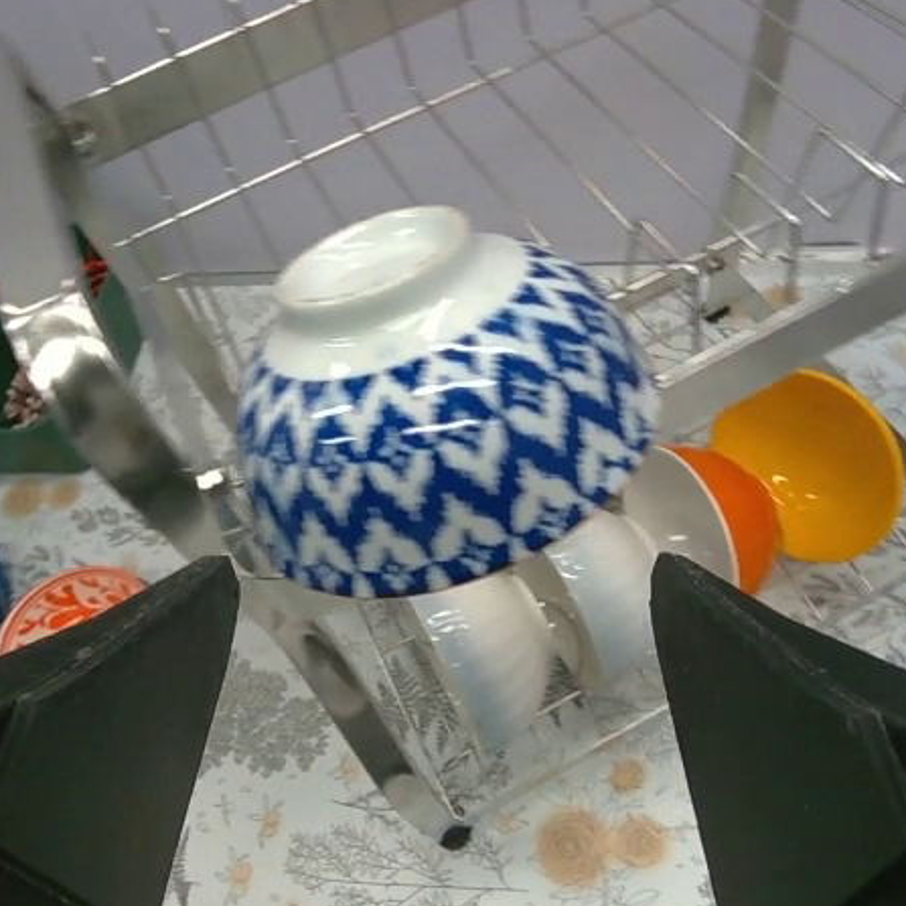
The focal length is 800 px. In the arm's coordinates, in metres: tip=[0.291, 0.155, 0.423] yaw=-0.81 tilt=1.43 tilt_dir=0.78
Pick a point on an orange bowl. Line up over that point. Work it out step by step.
Orange bowl: pixel (746, 505)
Spot straight below the gripper: (566, 843)
Gap right in the picture ≈ 0.120 m
Gap up in the picture ≈ 0.155 m
Picture right, in the arm's axes = (cos(yaw), sin(yaw)) = (cos(-0.81), sin(-0.81)) = (0.689, -0.724)
Picture up, in the arm's axes = (-sin(yaw), cos(yaw)) = (0.724, 0.689)
Move = gap right × picture right + gap up × picture up = 0.120 × (0.689, -0.724) + 0.155 × (0.724, 0.689) = (0.195, 0.020) m
Goal = tip + move = (0.291, 0.155) + (0.195, 0.020) = (0.486, 0.175) m
Length of the move = √(0.195² + 0.020²) = 0.196 m
Lined up already (within 0.02 m)? 0.196 ≥ 0.02, so no
